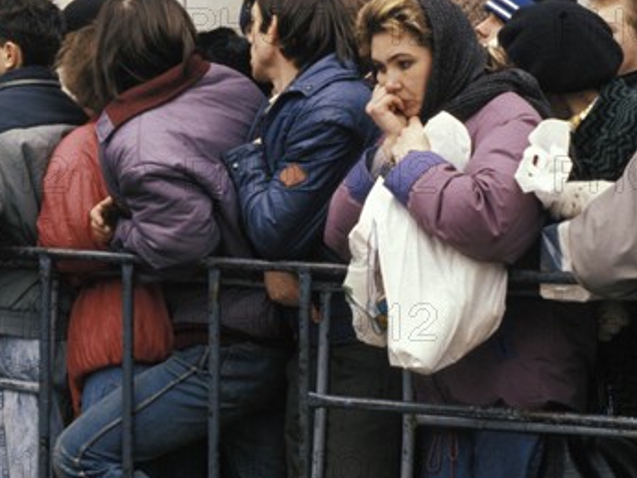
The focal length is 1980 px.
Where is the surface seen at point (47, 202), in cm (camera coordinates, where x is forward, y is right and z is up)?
(573, -78, 11)

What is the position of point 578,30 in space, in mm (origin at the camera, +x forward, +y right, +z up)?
(5044, 665, 533)

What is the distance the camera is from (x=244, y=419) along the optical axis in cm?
561

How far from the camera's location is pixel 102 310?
563 cm

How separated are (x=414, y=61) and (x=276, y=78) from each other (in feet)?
1.98

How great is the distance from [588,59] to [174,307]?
138cm

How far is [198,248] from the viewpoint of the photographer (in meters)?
5.35

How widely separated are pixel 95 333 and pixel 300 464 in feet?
2.70

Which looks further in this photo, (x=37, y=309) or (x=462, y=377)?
(x=37, y=309)

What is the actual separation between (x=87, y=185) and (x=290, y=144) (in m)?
0.71

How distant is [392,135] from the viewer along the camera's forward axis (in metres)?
4.96

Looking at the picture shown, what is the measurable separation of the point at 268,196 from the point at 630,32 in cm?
118

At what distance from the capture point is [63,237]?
5672mm

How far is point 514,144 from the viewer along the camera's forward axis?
4803 mm

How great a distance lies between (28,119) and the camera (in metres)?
5.88

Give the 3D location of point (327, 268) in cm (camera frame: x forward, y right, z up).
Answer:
(507, 2, -8)

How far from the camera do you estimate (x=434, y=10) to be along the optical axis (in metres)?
5.06

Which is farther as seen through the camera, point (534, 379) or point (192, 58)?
point (192, 58)

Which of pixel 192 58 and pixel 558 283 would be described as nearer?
pixel 558 283

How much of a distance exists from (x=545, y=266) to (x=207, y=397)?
3.85 feet

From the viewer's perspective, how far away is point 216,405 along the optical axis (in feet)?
17.6
